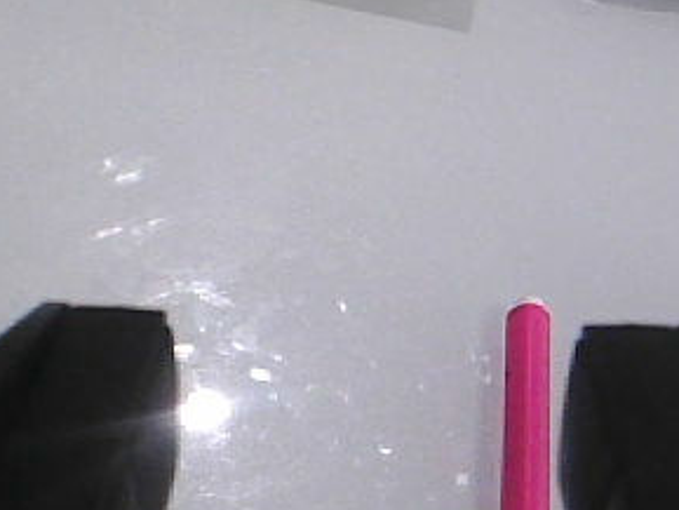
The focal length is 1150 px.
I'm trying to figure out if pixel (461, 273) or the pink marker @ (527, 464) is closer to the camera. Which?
pink marker @ (527, 464)

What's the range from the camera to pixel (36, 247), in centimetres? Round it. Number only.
43

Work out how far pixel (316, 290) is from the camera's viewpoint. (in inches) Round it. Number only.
17

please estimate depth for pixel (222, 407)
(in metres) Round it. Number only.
0.39

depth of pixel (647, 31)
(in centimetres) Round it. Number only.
53

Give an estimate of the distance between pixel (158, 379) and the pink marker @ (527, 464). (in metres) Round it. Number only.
0.28

